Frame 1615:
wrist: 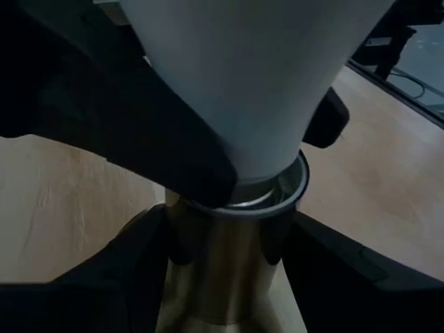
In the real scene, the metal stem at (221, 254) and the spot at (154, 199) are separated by 92 millimetres, point to point.
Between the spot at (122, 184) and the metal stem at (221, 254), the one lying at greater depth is the spot at (122, 184).
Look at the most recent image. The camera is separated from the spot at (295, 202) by 76 millimetres.
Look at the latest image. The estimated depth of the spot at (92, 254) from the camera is 136 millimetres.
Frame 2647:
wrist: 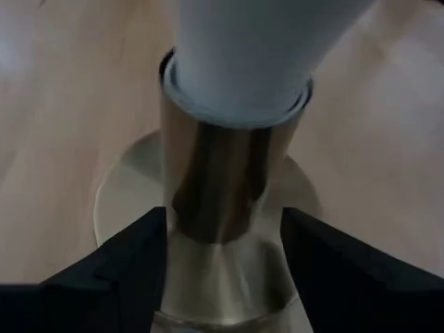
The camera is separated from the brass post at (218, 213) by 99 millimetres.
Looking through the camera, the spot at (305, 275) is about 89 millimetres away.
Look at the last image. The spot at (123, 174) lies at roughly 142 millimetres from the camera.
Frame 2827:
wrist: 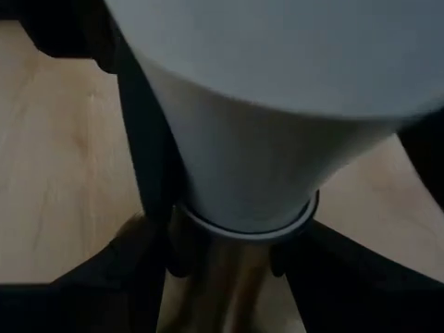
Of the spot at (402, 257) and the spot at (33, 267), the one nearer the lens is the spot at (33, 267).
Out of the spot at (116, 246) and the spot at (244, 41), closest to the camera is the spot at (244, 41).
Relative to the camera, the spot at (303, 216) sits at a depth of 80 millimetres.
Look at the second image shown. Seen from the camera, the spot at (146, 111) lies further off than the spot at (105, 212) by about 53 millimetres.
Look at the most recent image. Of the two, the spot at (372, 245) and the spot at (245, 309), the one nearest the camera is the spot at (245, 309).
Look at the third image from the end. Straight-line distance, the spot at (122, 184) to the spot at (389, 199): 159 millimetres.
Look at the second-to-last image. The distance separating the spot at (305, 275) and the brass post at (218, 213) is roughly 32 millimetres.
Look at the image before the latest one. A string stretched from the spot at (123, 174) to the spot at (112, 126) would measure 40 millimetres.
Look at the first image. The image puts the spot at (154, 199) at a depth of 166 millimetres.
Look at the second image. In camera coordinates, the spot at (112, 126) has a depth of 168 millimetres.
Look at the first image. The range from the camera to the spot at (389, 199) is 187 millimetres.
